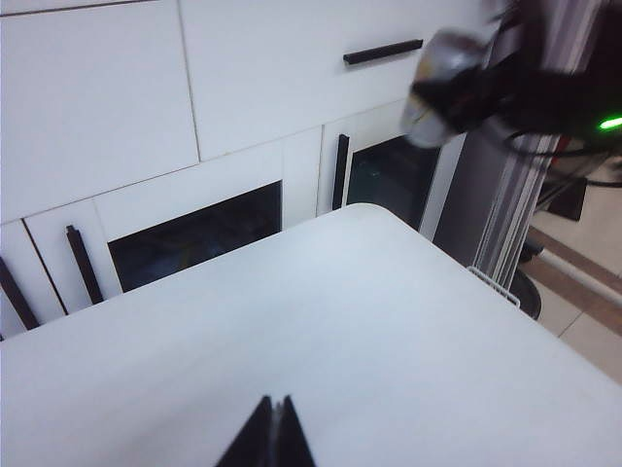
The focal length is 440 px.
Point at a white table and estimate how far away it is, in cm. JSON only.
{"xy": [340, 322], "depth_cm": 52.5}
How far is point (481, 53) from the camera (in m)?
0.40
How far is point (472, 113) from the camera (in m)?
0.41
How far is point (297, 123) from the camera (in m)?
0.62
